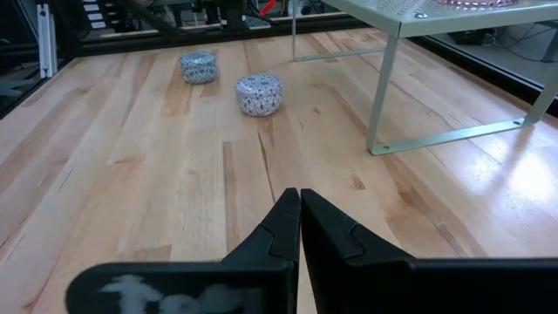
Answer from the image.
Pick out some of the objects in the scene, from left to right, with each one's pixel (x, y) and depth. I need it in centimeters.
speckled stone bowl: [197, 66], 45.5 cm
speckled stone bowl: [258, 94], 35.5 cm

